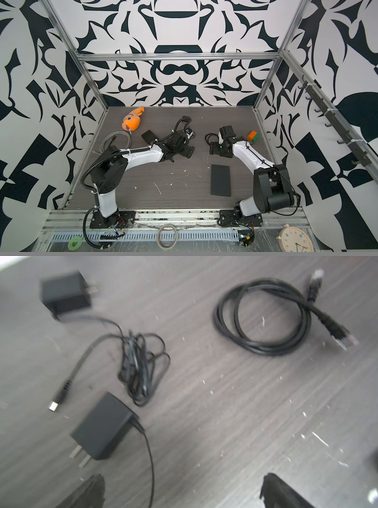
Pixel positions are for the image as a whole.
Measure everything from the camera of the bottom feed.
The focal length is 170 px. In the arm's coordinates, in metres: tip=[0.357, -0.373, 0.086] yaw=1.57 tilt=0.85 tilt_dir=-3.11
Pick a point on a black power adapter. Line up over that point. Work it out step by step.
Black power adapter: pixel (103, 427)
Where the gripper would land: (182, 475)
Gap right in the picture ≈ -0.071 m
Gap up in the picture ≈ 0.039 m
Picture right, in the arm's axes = (cos(yaw), sin(yaw)) = (cos(1.57), sin(1.57)) = (0.001, 1.000)
Picture up, in the arm's axes = (-sin(yaw), cos(yaw)) = (-1.000, 0.001)
Move = gap right × picture right + gap up × picture up = -0.071 × (0.001, 1.000) + 0.039 × (-1.000, 0.001) = (-0.039, -0.071) m
Goal = tip + move = (0.357, -0.373) + (-0.039, -0.071) = (0.318, -0.444) m
Distance to move = √((-0.039)² + (-0.071)²) = 0.081 m
Lined up already (within 0.02 m)? 0.081 ≥ 0.02, so no
